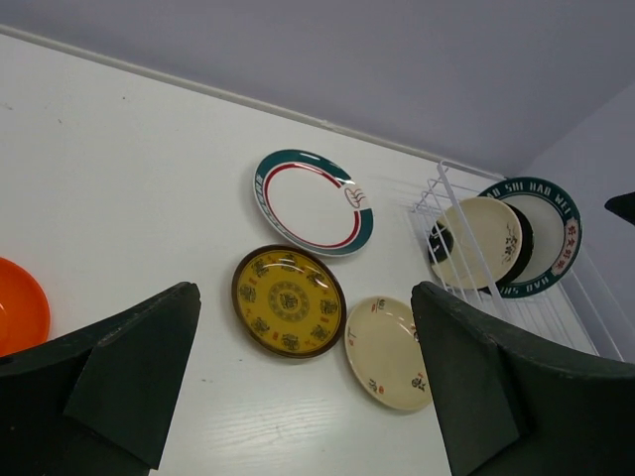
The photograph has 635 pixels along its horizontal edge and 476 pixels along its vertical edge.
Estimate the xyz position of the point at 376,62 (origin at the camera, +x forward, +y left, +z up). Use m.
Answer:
(0.685, -0.100, 0.321)

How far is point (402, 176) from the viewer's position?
77.1 cm

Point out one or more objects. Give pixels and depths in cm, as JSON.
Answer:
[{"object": "orange plate", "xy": [18, 305], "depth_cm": 34.0}]

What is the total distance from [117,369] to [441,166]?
2.028 feet

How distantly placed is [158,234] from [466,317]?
0.415 m

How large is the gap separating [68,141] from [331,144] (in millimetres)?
418

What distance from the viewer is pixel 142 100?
55.6 centimetres

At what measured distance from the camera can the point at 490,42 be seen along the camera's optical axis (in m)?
0.684

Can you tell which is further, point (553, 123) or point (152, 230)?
point (553, 123)

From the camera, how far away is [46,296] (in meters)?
0.359

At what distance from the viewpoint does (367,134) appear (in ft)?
2.653

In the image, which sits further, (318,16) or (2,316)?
(318,16)

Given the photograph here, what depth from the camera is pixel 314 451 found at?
0.397m

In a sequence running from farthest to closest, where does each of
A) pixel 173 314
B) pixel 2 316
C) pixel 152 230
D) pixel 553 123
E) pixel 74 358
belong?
pixel 553 123, pixel 152 230, pixel 2 316, pixel 173 314, pixel 74 358

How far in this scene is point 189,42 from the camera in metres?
0.601

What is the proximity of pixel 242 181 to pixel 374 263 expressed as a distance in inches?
9.07

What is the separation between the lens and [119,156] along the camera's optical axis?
1.581ft

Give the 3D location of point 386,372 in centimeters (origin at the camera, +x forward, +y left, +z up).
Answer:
(49.1, -8.4, -16.3)
